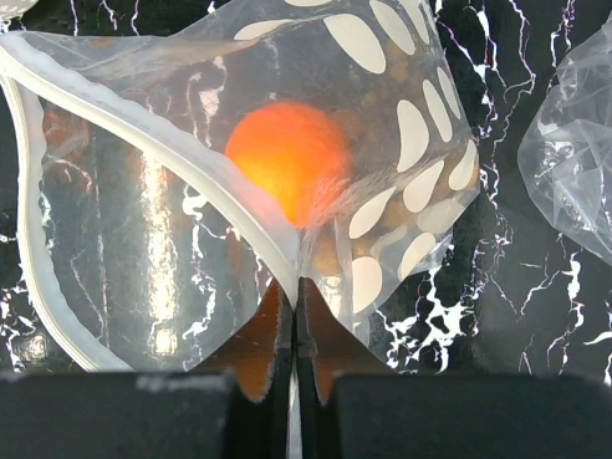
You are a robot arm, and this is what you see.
The surface at (455,92) is how far from the camera (meters)? Answer in a sentence.

Its depth is about 0.334 m.

Depth to the surface at (129,312), please. Use meters. Tell me briefly.

Estimated at 0.389 m.

Is the surface at (530,203) more than 0.5 m from where the picture was taken? Answer yes or no.

no

Where along the depth axis is the surface at (152,29), counting from the camera (meters)? Tell me briefly.

Estimated at 0.338 m.

I'd like to know the distance between the surface at (521,337) and the surface at (530,203). Use meters. Answer in a sentence.

That's roughly 0.105 m.

